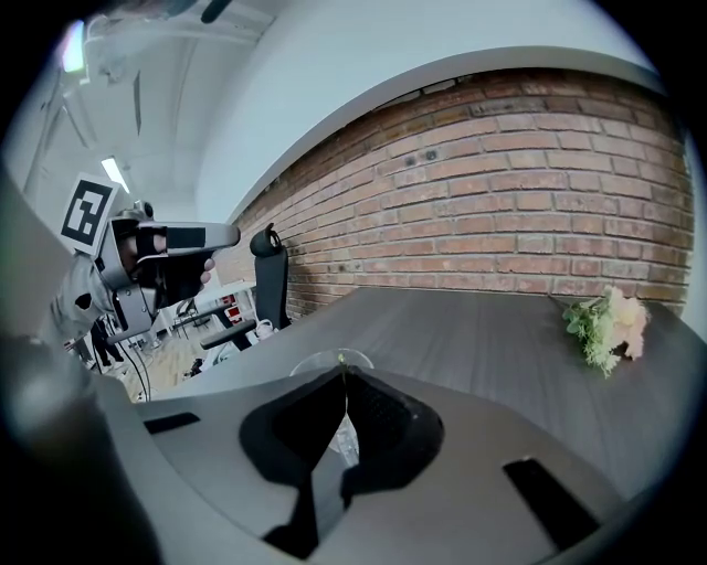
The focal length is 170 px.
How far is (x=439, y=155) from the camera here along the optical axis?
15.71 inches

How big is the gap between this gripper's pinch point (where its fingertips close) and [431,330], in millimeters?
291

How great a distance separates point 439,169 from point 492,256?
0.31m

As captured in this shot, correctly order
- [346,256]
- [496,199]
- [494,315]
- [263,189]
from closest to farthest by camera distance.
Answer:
[494,315], [496,199], [346,256], [263,189]

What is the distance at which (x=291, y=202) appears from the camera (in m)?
0.88

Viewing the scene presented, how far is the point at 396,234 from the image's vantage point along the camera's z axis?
1.885 feet

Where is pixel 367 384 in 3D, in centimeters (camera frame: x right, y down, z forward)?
(0.8, 5.8, 8.7)

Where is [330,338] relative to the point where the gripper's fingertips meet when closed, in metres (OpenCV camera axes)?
(-0.044, 0.073, 0.269)

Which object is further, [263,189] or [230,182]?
[230,182]

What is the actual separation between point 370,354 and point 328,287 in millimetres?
617

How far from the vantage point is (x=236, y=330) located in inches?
21.84

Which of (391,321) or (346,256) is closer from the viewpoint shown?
(391,321)

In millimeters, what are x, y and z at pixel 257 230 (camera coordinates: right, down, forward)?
(-783, -447, 1236)

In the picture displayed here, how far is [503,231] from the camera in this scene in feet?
1.20

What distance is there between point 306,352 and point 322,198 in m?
0.68

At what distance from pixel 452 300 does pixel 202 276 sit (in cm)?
54.8

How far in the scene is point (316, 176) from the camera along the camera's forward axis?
0.70m

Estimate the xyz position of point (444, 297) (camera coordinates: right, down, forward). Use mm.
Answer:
(281, 41, 472)

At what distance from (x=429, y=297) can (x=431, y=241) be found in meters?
0.18

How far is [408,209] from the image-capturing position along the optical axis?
20.42 inches

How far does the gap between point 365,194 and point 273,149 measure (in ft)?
1.76

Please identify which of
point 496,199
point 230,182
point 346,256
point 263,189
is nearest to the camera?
point 496,199

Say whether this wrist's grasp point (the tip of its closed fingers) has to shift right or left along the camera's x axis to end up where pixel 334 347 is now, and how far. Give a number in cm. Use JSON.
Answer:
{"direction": "left", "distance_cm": 3.3}

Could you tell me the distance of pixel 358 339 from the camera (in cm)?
35.5

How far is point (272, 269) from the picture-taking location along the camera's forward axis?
0.88m

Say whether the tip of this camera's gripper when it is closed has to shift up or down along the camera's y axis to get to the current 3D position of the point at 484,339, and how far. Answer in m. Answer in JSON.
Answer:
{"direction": "down", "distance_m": 0.053}

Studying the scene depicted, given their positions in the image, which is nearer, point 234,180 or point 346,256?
point 346,256
